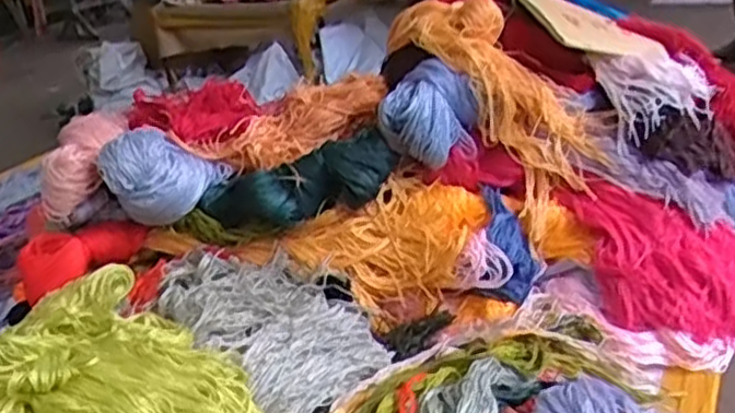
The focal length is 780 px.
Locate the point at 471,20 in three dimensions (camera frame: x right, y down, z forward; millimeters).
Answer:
(105, -188, 788)

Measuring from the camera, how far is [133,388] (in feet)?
1.753

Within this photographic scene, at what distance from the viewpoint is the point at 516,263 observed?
0.743 metres

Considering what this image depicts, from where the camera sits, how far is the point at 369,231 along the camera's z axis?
77.5 cm

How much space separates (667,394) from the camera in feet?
2.136

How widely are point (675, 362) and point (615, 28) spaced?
1.193 feet

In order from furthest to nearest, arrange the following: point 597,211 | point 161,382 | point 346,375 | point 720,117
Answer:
1. point 720,117
2. point 597,211
3. point 346,375
4. point 161,382

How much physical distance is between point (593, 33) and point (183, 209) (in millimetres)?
456

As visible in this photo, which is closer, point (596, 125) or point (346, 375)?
point (346, 375)

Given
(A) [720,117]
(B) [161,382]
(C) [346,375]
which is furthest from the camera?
(A) [720,117]

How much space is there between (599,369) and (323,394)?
0.234 meters

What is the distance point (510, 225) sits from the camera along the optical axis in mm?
752

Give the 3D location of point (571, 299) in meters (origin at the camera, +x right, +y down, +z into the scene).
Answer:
(0.190, 0.087, 0.729)

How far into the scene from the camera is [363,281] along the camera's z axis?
76.8 cm

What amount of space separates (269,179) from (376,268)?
5.35 inches

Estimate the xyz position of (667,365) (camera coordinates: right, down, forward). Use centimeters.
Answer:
(26.0, 13.8, 67.8)

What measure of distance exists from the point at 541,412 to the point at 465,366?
0.079 meters

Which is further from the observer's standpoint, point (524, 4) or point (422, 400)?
point (524, 4)

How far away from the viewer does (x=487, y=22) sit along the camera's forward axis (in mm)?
786

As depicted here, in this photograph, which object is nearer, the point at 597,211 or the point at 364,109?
the point at 597,211

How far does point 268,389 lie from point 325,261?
0.574ft

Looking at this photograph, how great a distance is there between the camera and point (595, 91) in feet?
2.622

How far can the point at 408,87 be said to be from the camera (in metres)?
0.777
